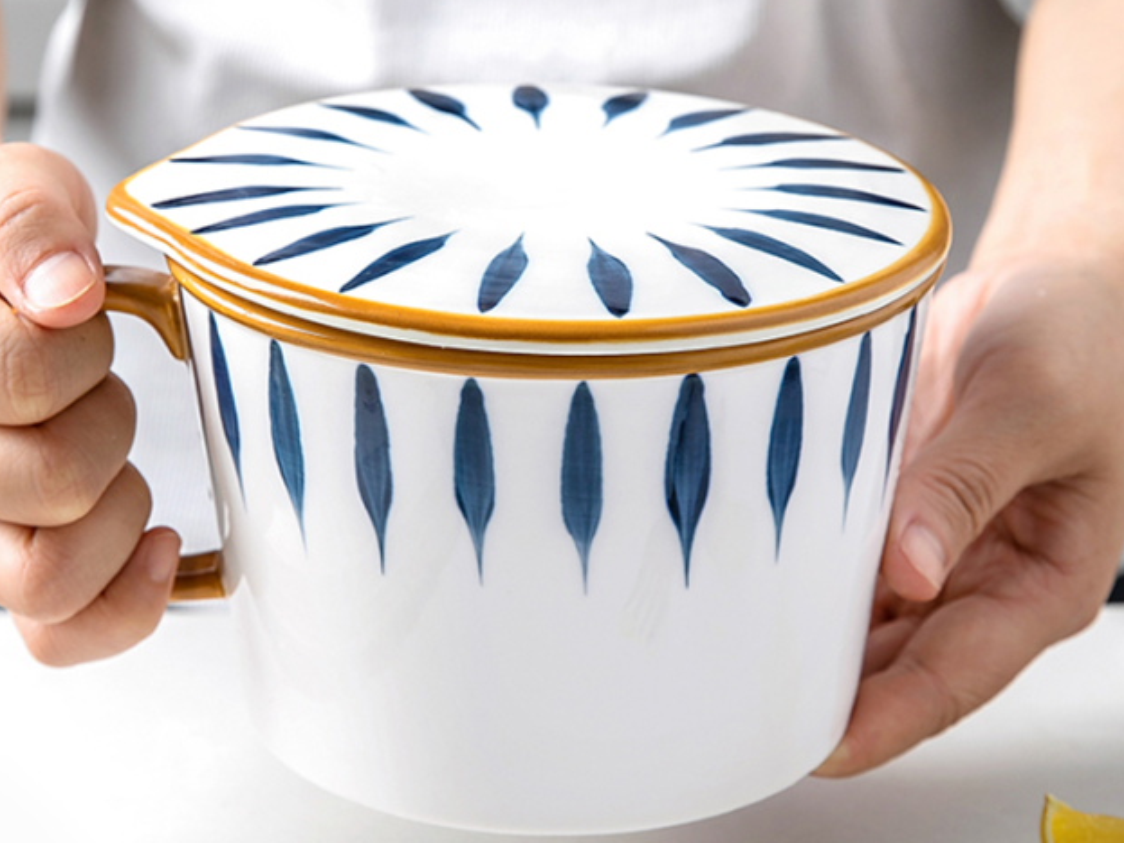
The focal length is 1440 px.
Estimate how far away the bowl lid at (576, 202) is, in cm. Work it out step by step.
Edge pixels: (105, 212), (947, 212)
Real span: about 22.0 cm
Span in the image = 947 - 105 = 842 px
Depth = focal length * real span / span in the image = 1440 * 22.0 / 842 = 37.6 cm
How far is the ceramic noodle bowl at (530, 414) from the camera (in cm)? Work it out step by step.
Edge pixels: (107, 272), (942, 266)
Real span: about 21.5 cm
Span in the image = sqrt((942 - 107)^2 + (272 - 266)^2) = 835 px
Depth = focal length * real span / span in the image = 1440 * 21.5 / 835 = 37.1 cm
